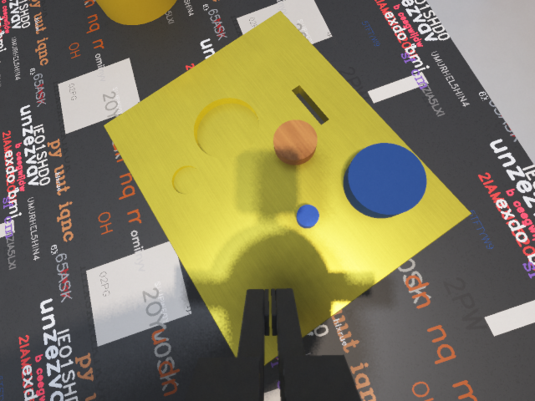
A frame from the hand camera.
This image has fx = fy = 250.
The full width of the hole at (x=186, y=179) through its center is 2 centimeters.
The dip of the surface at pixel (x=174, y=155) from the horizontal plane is 0°.
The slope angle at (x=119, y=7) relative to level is 90°.
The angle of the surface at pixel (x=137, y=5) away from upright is 0°.
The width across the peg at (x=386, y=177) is 5 centimeters.
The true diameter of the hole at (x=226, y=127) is 5 centimeters.
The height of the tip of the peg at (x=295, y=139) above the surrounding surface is 1 centimeter.
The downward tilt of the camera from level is 76°.
